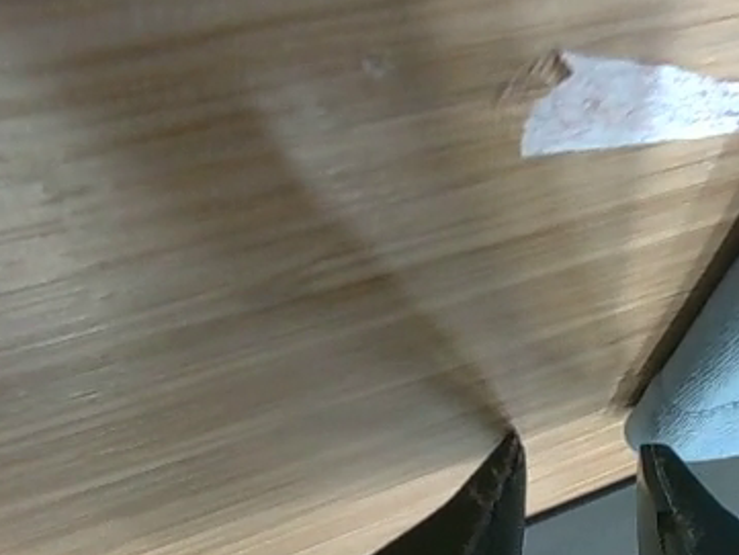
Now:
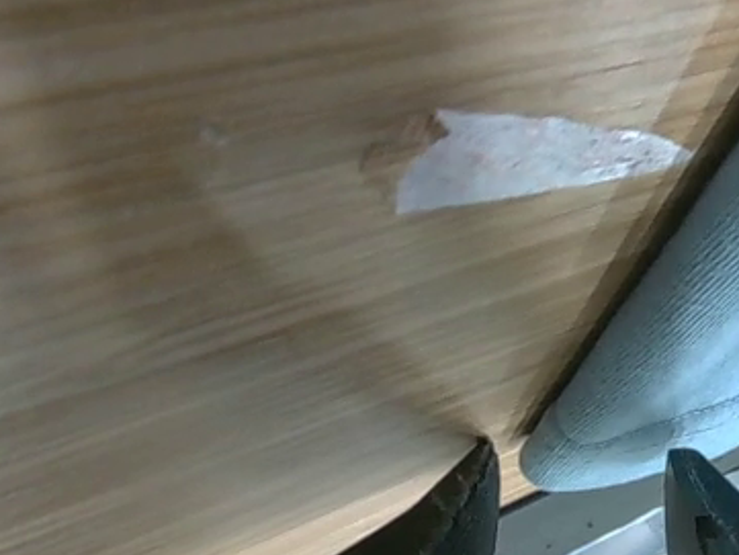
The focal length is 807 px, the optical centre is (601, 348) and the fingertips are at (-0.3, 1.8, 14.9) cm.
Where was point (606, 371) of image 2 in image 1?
[711, 334]
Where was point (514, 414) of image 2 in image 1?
[624, 380]
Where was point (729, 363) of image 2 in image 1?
out of view
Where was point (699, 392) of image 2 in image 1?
out of view
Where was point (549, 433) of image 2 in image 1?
[655, 400]
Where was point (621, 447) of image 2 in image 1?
[723, 418]
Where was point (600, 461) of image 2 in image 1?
[703, 432]
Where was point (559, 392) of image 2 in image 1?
[665, 360]
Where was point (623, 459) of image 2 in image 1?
[725, 432]
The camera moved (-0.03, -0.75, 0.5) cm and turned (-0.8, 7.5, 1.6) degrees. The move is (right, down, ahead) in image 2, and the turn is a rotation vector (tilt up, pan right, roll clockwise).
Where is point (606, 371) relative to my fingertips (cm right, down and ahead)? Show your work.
Same point in image 1: (711, 334)
Lens distortion: small
Corrected for the turn = (711, 334) rotated by (0.8, -7.5, -1.6) degrees = (604, 321)
Shift in y = 321 - 371 = -50 px
Pixels from centre = 321 - 348 = -27 px
Depth = (focal length * move down - pixels from centre * move ahead) / shift = (807 * (-0.75) - (-27) * 0.5) / (-50) = (-605.25 - (-13.5)) / (-50) = -591.75 / (-50) = 11.8 cm
Right of the camera = (x - centre x) * depth / focal length = (606 - 601) * 11.8 / 807 = 0.1 cm
Down from the camera = (y - centre y) * depth / focal length = (371 - 348) * 11.8 / 807 = 0.3 cm
Offset = (right, down, depth) - fingertips = (0.1, 0.3, 11.8) - (-0.3, 1.8, 14.9) = (0.4, -1.5, -3.1) cm
Between the fingers? no
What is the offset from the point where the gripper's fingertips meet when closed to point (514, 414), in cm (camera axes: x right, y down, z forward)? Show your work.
Same point in image 1: (624, 380)
Lens distortion: small
Corrected for the turn = (624, 380) rotated by (0.8, -7.5, -1.6) degrees = (519, 370)
Shift in y = 370 - 414 = -44 px
Pixels from centre = 370 - 348 = 22 px
Depth = (focal length * move down - pixels from centre * move ahead) / shift = (807 * (-0.75) - 22 * 0.5) / (-44) = (-605.25 - 11) / (-44) = -616.25 / (-44) = 14.0 cm
Right of the camera = (x - centre x) * depth / focal length = (514 - 601) * 14.0 / 807 = -1.5 cm
Down from the camera = (y - centre y) * depth / focal length = (414 - 348) * 14.0 / 807 = 1.1 cm
Offset = (right, down, depth) - fingertips = (-1.5, 1.1, 14.0) - (-0.3, 1.8, 14.9) = (-1.2, -0.7, -0.9) cm
Between the fingers? maybe
